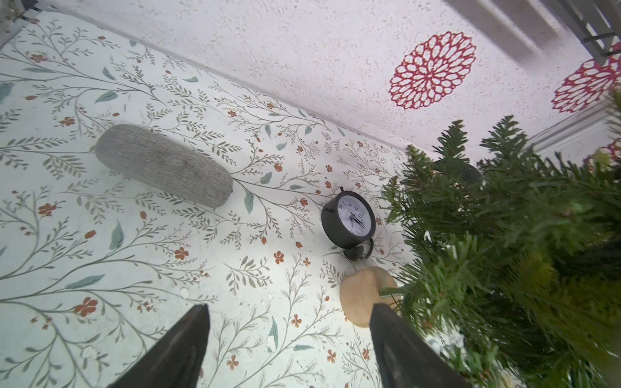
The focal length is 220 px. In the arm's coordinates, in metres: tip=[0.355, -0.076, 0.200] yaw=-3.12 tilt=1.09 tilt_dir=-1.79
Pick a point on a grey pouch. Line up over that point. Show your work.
Grey pouch: pixel (165, 167)
Going straight down, the gripper lands at: (222, 330)
Offset right in the picture: about -0.101 m
Offset up in the picture: about 0.157 m
Picture right, in the arm's axes = (cos(yaw), sin(yaw)) = (cos(-3.12), sin(-3.12)) = (-1.000, -0.022)
Picture up, in the arm's axes = (-sin(yaw), cos(yaw)) = (0.022, -1.000)
Move = offset right * picture right + offset up * picture up = -0.101 * (-1.000, -0.022) + 0.157 * (0.022, -1.000) = (0.104, -0.155) m
Target = tip + move = (0.355, -0.076) + (0.104, -0.155) = (0.459, -0.231) m
Distance to move = sqrt(0.104^2 + (-0.155)^2) = 0.187 m
Lined up to begin with (within 0.02 m)? 0.187 >= 0.02, so no
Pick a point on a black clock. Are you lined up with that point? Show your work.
Black clock: pixel (350, 218)
Going straight down, the gripper lands at: (222, 330)
Offset right in the picture: about 0.165 m
Offset up in the picture: about 0.143 m
Picture right, in the arm's axes = (cos(yaw), sin(yaw)) = (cos(-3.12), sin(-3.12)) = (-1.000, -0.022)
Picture up, in the arm's axes = (-sin(yaw), cos(yaw)) = (0.022, -1.000)
Move = offset right * picture right + offset up * picture up = 0.165 * (-1.000, -0.022) + 0.143 * (0.022, -1.000) = (-0.162, -0.147) m
Target = tip + move = (0.355, -0.076) + (-0.162, -0.147) = (0.193, -0.223) m
Distance to move = sqrt((-0.162)^2 + (-0.147)^2) = 0.219 m
Lined up (within 0.02 m)? 0.219 >= 0.02, so no
